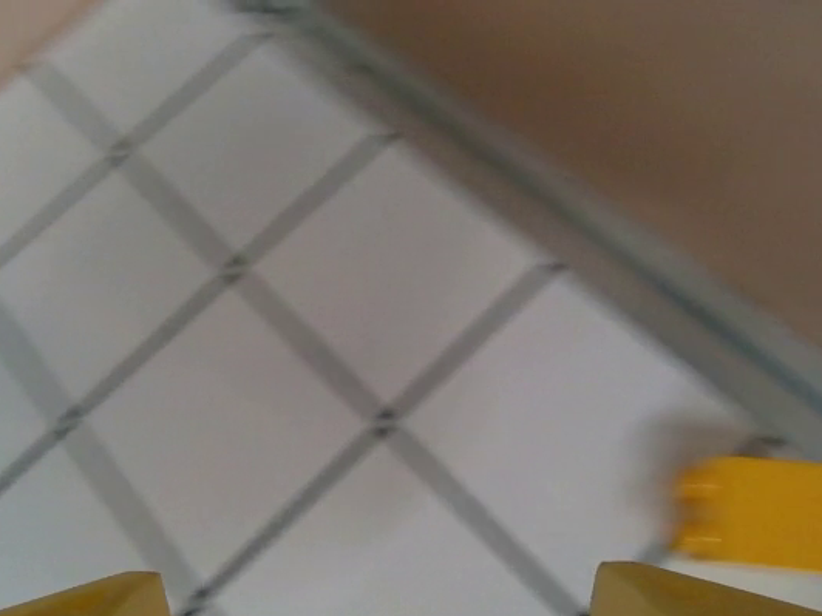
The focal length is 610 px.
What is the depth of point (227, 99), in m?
0.307
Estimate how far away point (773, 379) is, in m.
0.222
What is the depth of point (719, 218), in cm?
23.2
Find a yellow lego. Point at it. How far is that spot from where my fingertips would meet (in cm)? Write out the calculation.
Where the fingertips would meet: pixel (376, 602), depth ≈ 9.3 cm
Yellow lego: pixel (750, 510), depth ≈ 18.3 cm
Ahead = object depth - fingertip depth = 18.3 - 9.3 = 9.0 cm
Right of the fingertips ≈ 11.5 cm
Down from the fingertips ≈ 0.6 cm
Straight-line distance = √(ahead² + right² + down²) = √(9.0² + 11.5² + 0.6²) = 14.6 cm
